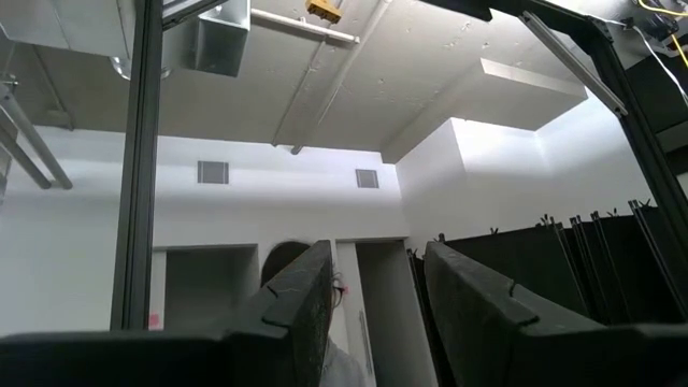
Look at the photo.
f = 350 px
At what distance from the camera does point 251,129 appear in feet?
11.0 ft

Which one is farther, camera-wise: point 96,291 or point 340,183?
point 340,183

Out of point 261,235 and point 181,89, which is closer in?
point 181,89

I'd like to know the distance between point 592,174 and point 251,129. (in feet)
10.1 ft

Estimate the camera's range to point 592,174. (in feet)
9.7 ft

does the camera sit more than 30 ft from point 283,162
Reply YES or NO.
NO

